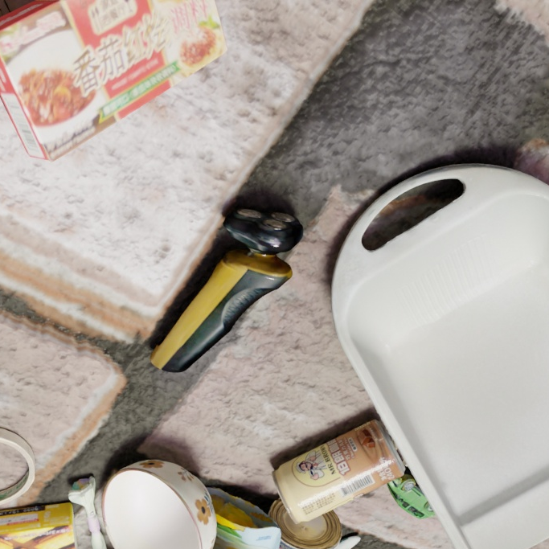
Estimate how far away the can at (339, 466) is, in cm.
70.3
